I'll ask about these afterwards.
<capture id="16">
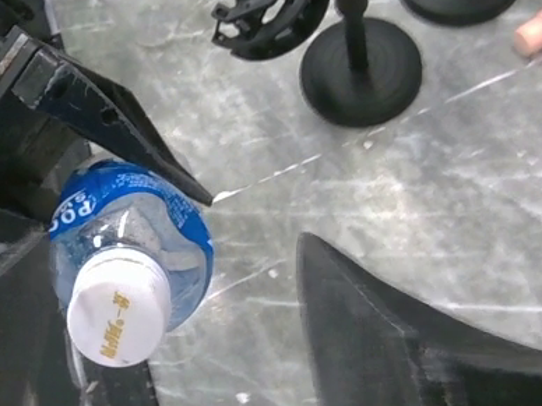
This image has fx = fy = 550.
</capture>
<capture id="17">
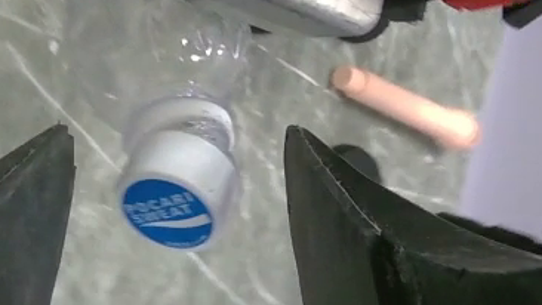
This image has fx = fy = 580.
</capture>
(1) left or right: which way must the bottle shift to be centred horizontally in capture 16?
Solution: right
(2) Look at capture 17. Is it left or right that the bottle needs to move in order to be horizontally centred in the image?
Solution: right
